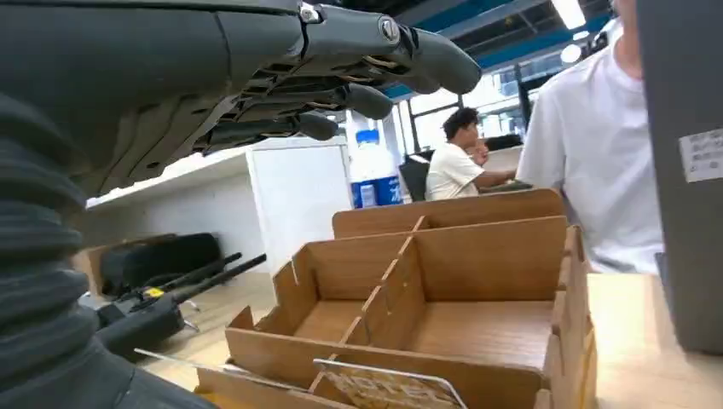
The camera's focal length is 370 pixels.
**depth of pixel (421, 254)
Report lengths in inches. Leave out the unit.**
10.4

